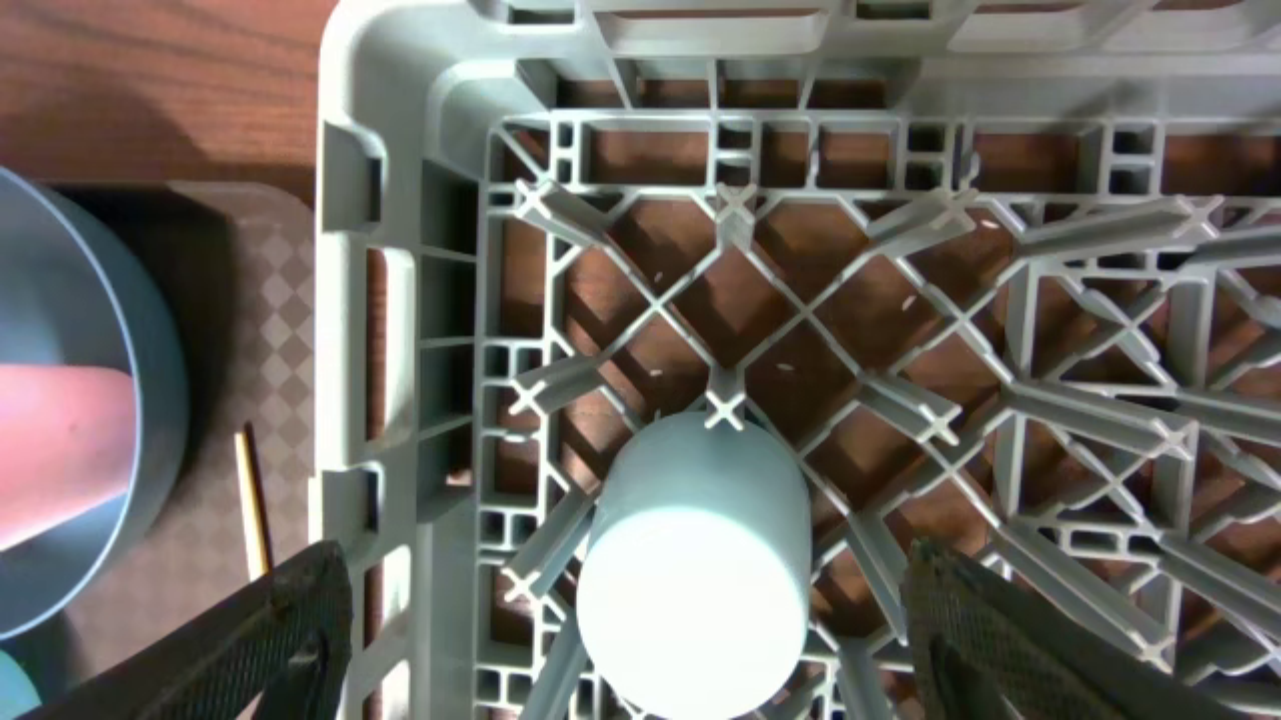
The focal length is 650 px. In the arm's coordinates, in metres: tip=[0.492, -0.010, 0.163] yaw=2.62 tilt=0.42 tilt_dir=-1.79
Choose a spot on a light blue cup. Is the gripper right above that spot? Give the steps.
Light blue cup: at (83, 303)
Where the gripper would land: (671, 488)
Error right in the image ≈ -0.279 m
Error up in the image ≈ 0.053 m
Image right, in the arm's axes = (cos(yaw), sin(yaw)) = (cos(2.62), sin(2.62)) = (-0.867, 0.498)
Image up, in the arm's axes = (-sin(yaw), cos(yaw)) = (-0.498, -0.867)
Move = error right × image right + error up × image up = -0.279 × (-0.867, 0.498) + 0.053 × (-0.498, -0.867) = (0.215, -0.185) m
New position = tip + move = (0.492, -0.010) + (0.215, -0.185) = (0.707, -0.195) m
Distance to move = √(0.215² + (-0.185)²) = 0.284 m
Lined up (within 0.02 m)? 0.284 ≥ 0.02, so no
